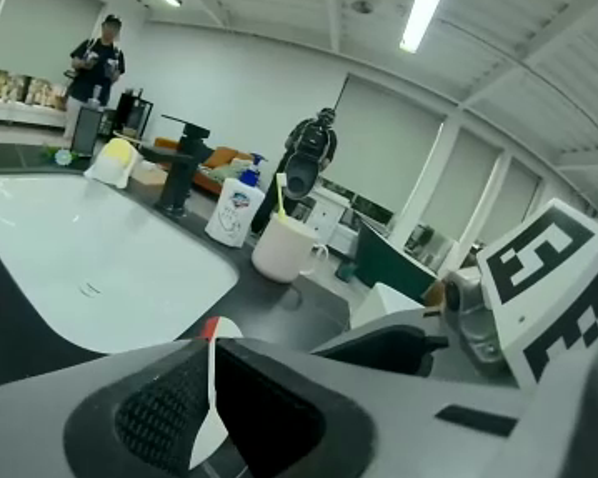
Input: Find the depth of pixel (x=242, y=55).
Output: About 341.0 cm
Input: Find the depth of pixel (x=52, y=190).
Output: About 28.2 cm
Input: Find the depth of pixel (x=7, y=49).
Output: About 131.3 cm
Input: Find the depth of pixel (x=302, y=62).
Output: About 343.1 cm
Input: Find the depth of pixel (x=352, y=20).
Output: About 259.2 cm
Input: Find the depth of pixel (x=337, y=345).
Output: About 20.1 cm
